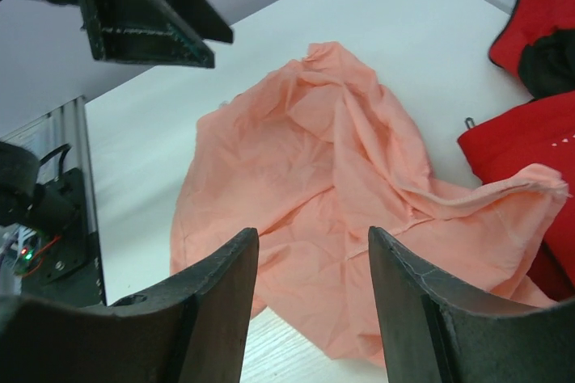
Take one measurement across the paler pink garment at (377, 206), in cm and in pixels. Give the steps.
Real size ≈ 22.5 cm
Edges: (308, 337), (418, 131)
Apparent size = sqrt((418 - 308)^2 + (337 - 131)^2) = 234 px
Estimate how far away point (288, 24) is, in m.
0.658
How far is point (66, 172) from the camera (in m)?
0.584
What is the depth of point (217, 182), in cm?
45.6
